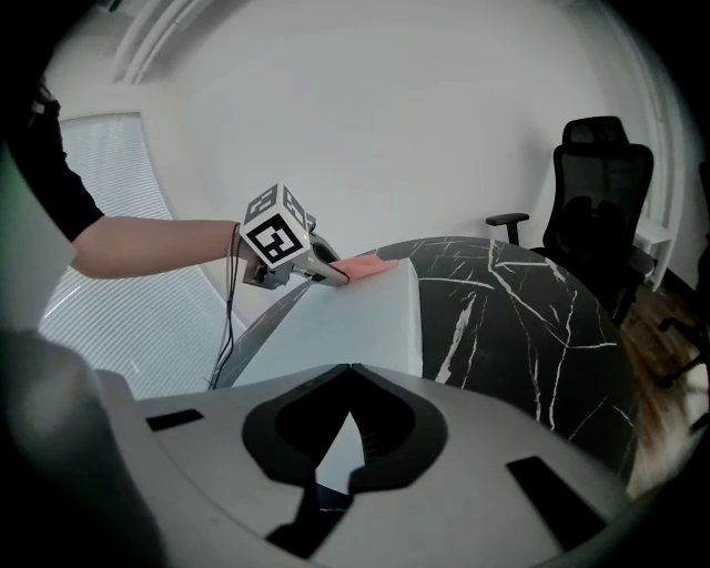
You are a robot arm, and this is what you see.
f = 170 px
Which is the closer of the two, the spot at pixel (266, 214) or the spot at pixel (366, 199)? spot at pixel (266, 214)
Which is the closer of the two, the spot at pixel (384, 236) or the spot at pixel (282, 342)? spot at pixel (282, 342)
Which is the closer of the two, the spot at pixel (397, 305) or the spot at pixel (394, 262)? spot at pixel (397, 305)
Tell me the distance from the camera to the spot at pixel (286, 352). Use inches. 8.7
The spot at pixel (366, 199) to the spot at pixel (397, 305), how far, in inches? 28.0
